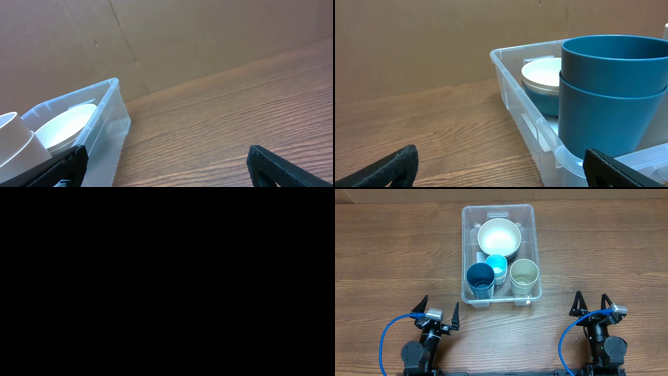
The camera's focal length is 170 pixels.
Q1. What depth would a depth sensor at the camera report for the cardboard wall near (413, 42)?
A1. The range from the camera to the cardboard wall near (413, 42) is 516 mm.

Q2. When you look at this picture and think about how far things are from the camera, which would you say is nearer, point (485, 8) or the darker blue bowl near (540, 101)?
A2. Of the two, point (485, 8) and the darker blue bowl near (540, 101), the one nearest the camera is the darker blue bowl near (540, 101).

Q3. How far is point (454, 9) from me, looking through this camera?
A3. The distance from the camera to point (454, 9) is 497 mm.

